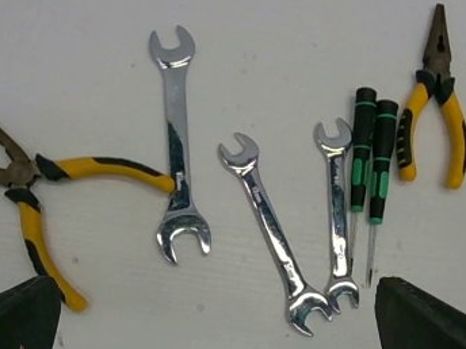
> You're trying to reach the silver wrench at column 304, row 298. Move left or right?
right
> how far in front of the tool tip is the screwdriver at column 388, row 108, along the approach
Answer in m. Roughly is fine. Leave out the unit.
0.25
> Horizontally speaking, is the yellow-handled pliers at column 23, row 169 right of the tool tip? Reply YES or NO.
NO
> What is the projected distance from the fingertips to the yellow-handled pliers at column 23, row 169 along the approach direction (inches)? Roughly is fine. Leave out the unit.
7
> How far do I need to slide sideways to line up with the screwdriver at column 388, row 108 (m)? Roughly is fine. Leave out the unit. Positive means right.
0.12
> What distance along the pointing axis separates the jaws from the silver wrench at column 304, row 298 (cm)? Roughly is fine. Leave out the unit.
12
